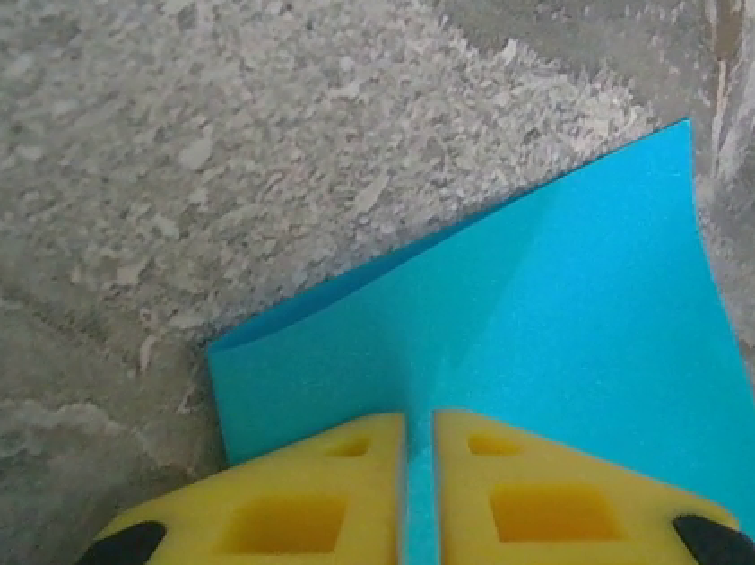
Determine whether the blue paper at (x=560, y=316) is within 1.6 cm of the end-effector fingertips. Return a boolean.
false
